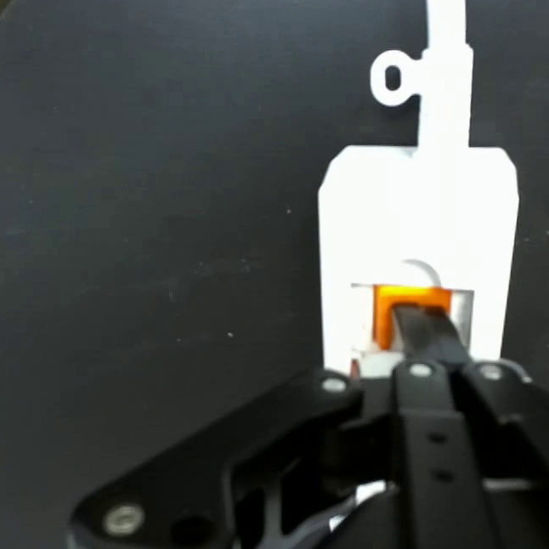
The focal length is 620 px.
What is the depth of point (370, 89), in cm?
18.4
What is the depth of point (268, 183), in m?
0.204
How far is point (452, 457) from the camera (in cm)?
9.3
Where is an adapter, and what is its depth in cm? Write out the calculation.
Location: (416, 212)
Edges: (327, 171), (514, 165)
Apparent size = √((514 − 327)² + (171 − 165)²) = 187 px
True size ≈ 4.9 cm
Depth = focal length × true size / apparent size = 620 × 4.9 / 187 = 16.2 cm
